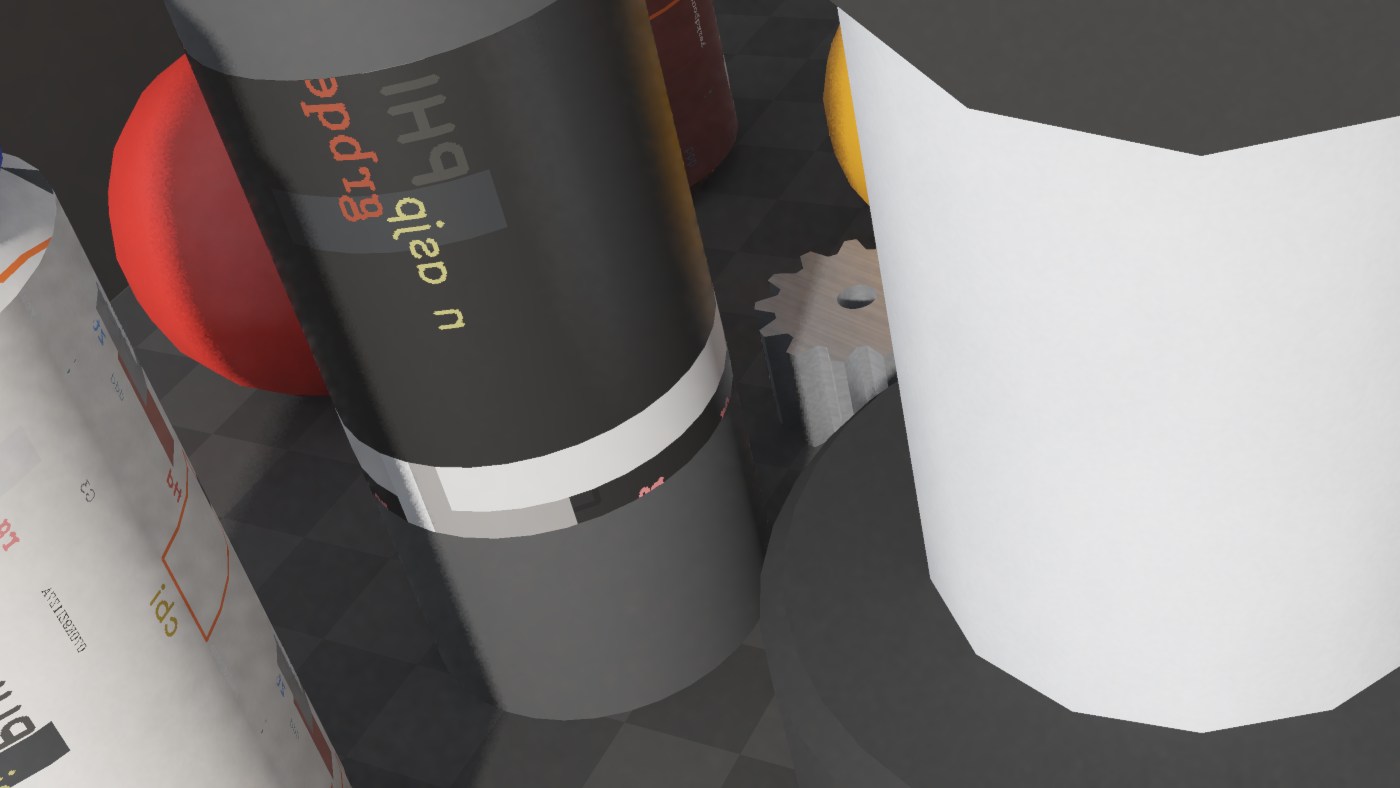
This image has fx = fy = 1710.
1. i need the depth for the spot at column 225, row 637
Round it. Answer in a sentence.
The camera sees the spot at column 225, row 637 at a depth of 0.20 metres.
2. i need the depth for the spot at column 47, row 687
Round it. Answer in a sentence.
The camera sees the spot at column 47, row 687 at a depth of 0.17 metres.
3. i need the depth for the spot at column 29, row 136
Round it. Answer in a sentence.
The camera sees the spot at column 29, row 136 at a depth of 0.78 metres.
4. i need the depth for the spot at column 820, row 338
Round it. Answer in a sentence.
The camera sees the spot at column 820, row 338 at a depth of 0.30 metres.
